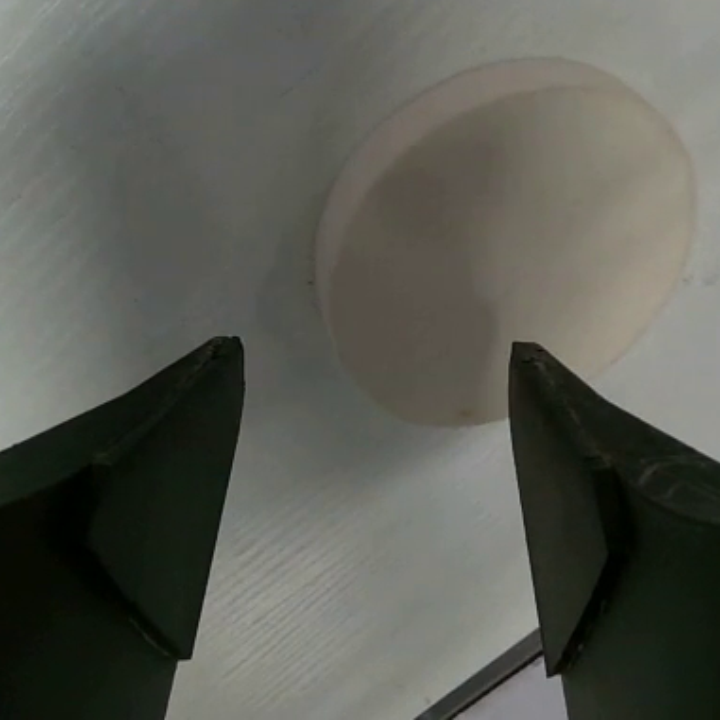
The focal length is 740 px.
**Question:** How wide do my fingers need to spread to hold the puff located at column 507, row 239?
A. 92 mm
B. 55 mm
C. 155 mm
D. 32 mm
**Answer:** A

